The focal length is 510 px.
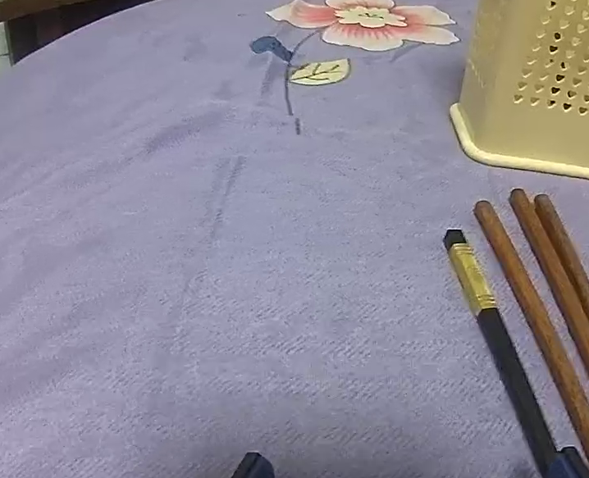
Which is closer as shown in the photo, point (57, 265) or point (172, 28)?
point (57, 265)

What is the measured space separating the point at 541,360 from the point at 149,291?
0.134 metres

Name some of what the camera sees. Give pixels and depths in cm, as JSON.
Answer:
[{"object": "purple-clothed counter", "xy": [83, 270], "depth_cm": 17.7}, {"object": "chopsticks", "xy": [584, 334], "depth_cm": 14.9}]

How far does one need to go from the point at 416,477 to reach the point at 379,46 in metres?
0.306

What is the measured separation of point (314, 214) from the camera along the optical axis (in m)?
0.198

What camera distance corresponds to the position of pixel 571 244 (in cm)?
18.2

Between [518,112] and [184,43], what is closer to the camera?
[518,112]

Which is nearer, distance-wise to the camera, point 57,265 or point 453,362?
point 453,362

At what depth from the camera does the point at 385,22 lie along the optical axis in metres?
0.393

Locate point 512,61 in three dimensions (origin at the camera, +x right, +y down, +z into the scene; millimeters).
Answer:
(90, -82, 198)

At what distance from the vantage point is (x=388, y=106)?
271 mm

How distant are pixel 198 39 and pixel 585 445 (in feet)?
1.142

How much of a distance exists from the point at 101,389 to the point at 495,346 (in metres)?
0.124

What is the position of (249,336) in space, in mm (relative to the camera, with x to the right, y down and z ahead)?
(-14, 30, 155)

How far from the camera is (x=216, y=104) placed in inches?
10.55

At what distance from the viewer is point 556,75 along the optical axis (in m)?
0.199

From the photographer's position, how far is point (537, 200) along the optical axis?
0.202 metres

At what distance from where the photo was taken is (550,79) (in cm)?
20.1
